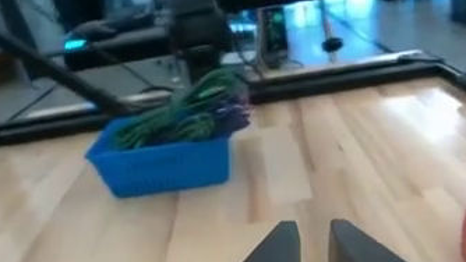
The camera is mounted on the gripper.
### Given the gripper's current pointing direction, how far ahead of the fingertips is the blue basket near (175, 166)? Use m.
0.338 meters.

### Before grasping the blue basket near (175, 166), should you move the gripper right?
No.

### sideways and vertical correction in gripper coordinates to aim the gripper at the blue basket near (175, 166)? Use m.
0.112 meters to the left, 0.113 meters down.

